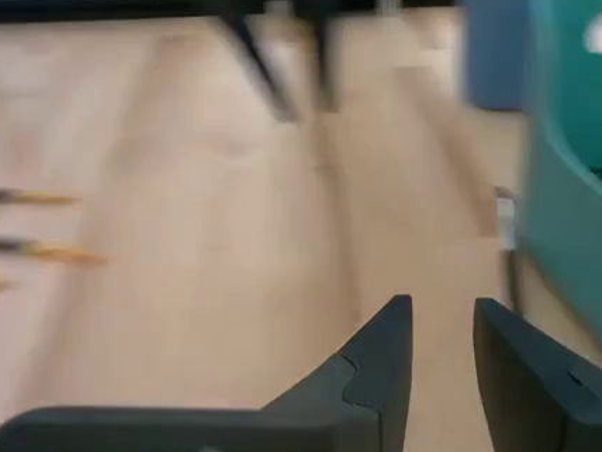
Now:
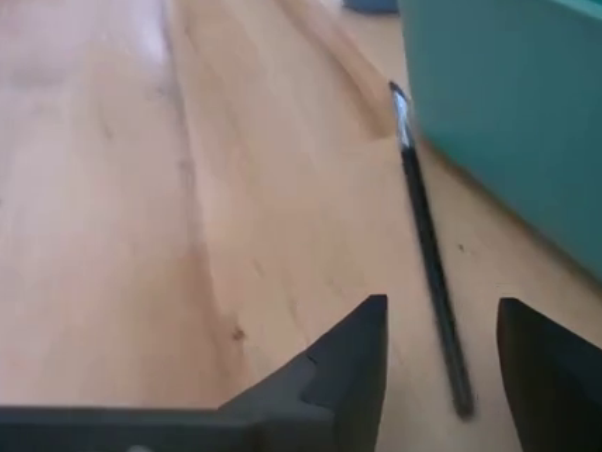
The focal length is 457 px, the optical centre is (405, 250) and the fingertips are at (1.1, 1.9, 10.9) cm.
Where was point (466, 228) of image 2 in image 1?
[548, 323]
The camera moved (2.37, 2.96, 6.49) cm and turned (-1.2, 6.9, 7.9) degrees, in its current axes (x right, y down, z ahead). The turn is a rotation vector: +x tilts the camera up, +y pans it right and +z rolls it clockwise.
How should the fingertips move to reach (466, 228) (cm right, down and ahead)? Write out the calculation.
Same point in image 1: (548, 323)
Lens distortion: small
Corrected for the turn = (548, 323) rotated by (1.2, -6.9, -7.9) degrees = (497, 295)
Parallax in y = 295 − 228 = 67 px
Pixels from centre = 295 − 250 = 45 px
Depth = (focal length × move down − pixels from centre × move ahead) ÷ parallax = (457 × 2.96 − 45 × 6.49) ÷ 67 = (1352.72 − 292.05) ÷ 67 = 1060.67 ÷ 67 = 15.8 cm
Right of the camera = (x − centre x) × depth ÷ focal length = (466 − 405) × 15.8 ÷ 457 = 2.1 cm
Down from the camera = (y − centre y) × depth ÷ focal length = (228 − 250) × 15.8 ÷ 457 = -0.8 cm
Offset = (right, down, depth) − fingertips = (2.1, -0.8, 15.8) − (1.1, 1.9, 10.9) = (1.0, -2.7, 4.9) cm
Would closing now pinch that exact spot? no
